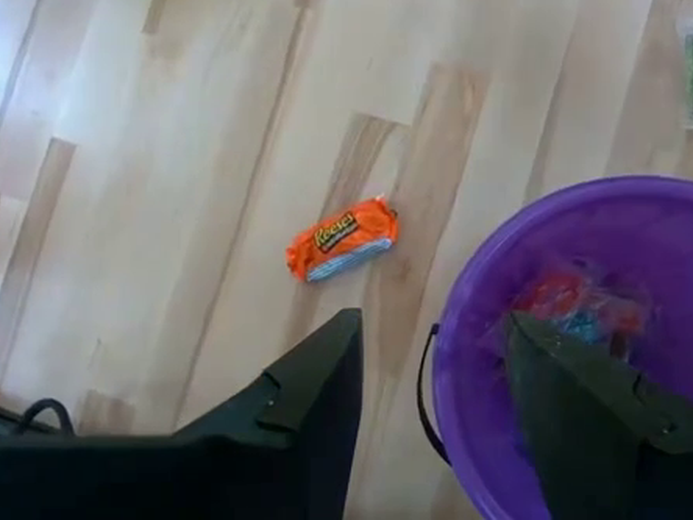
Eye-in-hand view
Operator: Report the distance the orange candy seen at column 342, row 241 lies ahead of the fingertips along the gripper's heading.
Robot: About 22 centimeters along the axis.
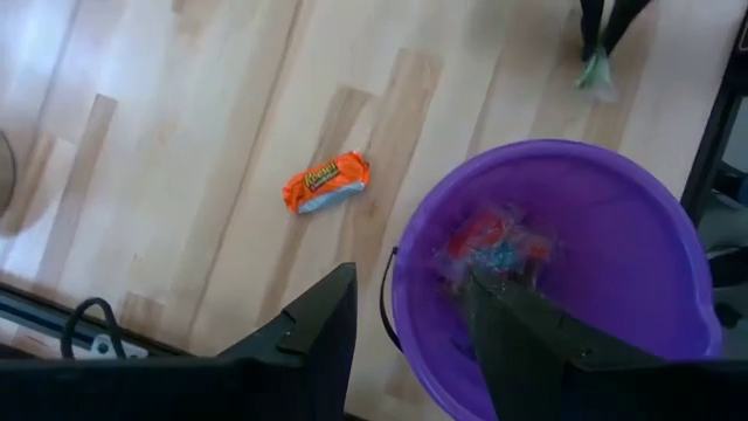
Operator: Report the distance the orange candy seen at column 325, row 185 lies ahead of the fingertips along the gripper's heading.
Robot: About 22 centimeters along the axis.
